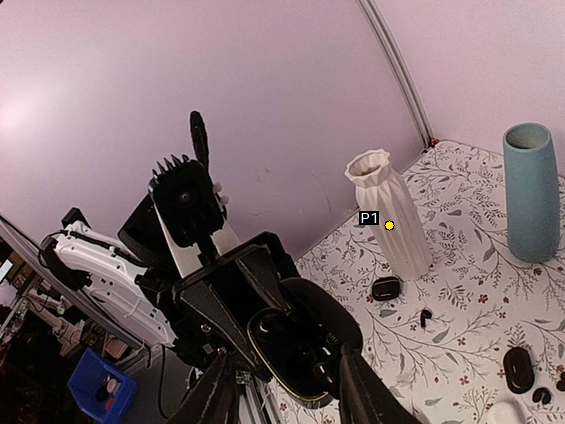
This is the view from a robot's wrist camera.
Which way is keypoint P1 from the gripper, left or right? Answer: Right
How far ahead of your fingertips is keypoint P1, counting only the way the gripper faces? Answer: 31.3 centimeters
